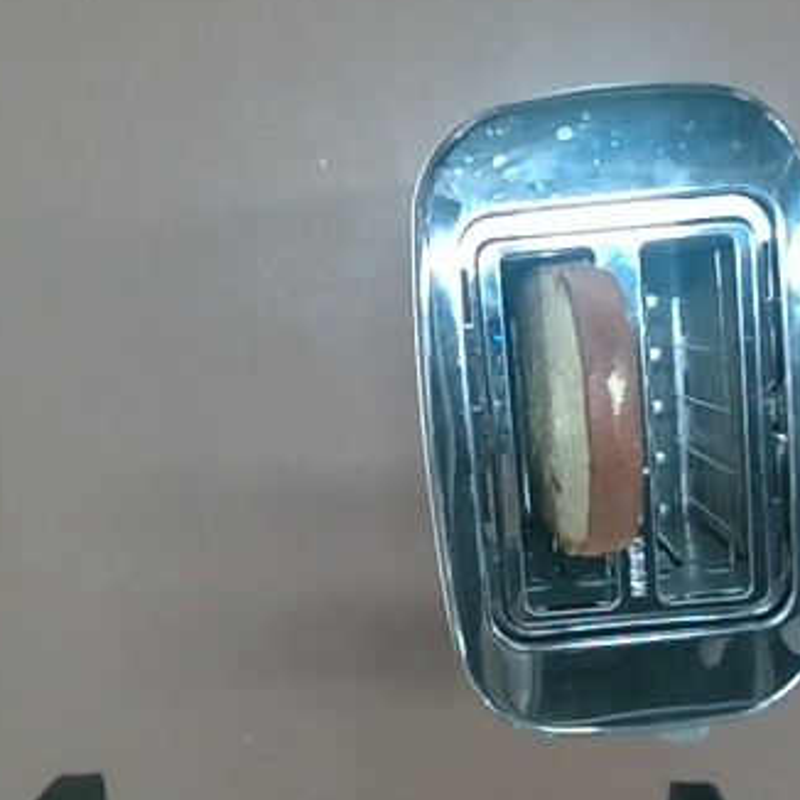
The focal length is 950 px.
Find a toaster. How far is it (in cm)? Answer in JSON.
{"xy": [668, 185], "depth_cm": 34.8}
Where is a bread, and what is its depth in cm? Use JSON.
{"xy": [577, 332], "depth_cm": 31.2}
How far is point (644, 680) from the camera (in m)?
0.377
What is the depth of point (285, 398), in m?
0.544
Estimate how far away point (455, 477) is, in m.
0.367
